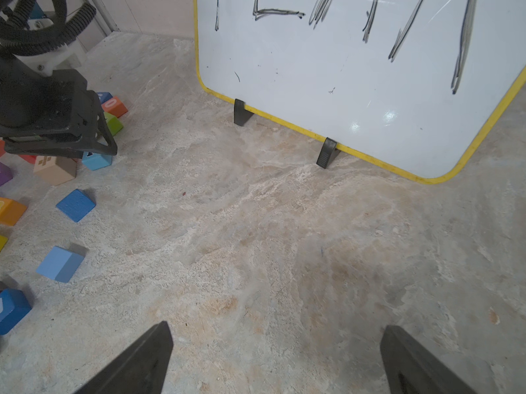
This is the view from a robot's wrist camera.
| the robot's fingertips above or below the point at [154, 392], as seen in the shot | above |
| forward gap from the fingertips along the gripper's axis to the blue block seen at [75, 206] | 0.190 m |
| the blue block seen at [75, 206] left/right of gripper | left |
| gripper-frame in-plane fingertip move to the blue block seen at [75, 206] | left: 0.256 m and down: 0.034 m |
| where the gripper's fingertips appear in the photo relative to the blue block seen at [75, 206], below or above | below |
